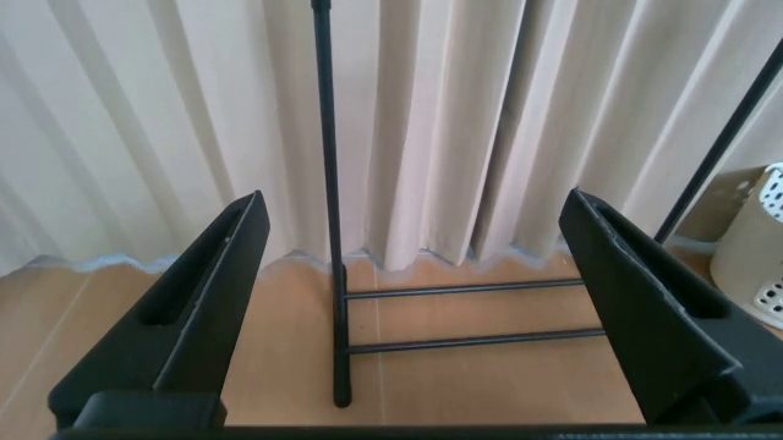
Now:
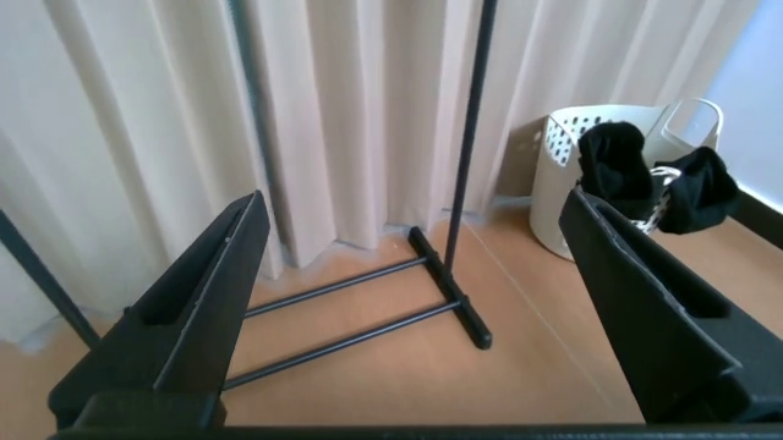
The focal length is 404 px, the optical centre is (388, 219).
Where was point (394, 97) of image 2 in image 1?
[614, 126]
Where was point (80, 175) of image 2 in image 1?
[350, 150]
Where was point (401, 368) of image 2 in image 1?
[569, 374]
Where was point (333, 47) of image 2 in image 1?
[583, 76]
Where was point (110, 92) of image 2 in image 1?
[407, 92]
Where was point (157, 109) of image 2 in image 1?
[426, 108]
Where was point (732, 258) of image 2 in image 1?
out of view
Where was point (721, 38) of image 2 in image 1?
out of view
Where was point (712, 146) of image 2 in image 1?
out of view
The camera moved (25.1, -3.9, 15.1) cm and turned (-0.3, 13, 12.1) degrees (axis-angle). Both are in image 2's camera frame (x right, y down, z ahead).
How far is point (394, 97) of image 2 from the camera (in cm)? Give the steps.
Match in image 1: (614, 126)
Lens distortion: small
Without the rotation = (614, 126) rotated by (0.3, -13, -12.1) degrees = (485, 100)
Disparity in x = 485 - 394 = 91 px
Pixels from centre = 485 - 388 = 97 px
Depth = (focal length * move right - pixels from centre * move ahead) / disparity = (404 * 25.1 - 97 * 15.1) / 91 = (10140.4 - 1464.7) / 91 = 8675.7 / 91 = 95.3 cm
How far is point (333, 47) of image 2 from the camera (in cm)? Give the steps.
Match in image 1: (583, 76)
Lens distortion: small
Without the rotation = (583, 76) rotated by (0.3, -13, -12.1) degrees = (449, 58)
Disparity in x = 449 - 333 = 116 px
Pixels from centre = 449 - 388 = 61 px
Depth = (focal length * move right - pixels from centre * move ahead) / disparity = (404 * 25.1 - 61 * 15.1) / 116 = (10140.4 - 921.1) / 116 = 9219.3 / 116 = 79.5 cm
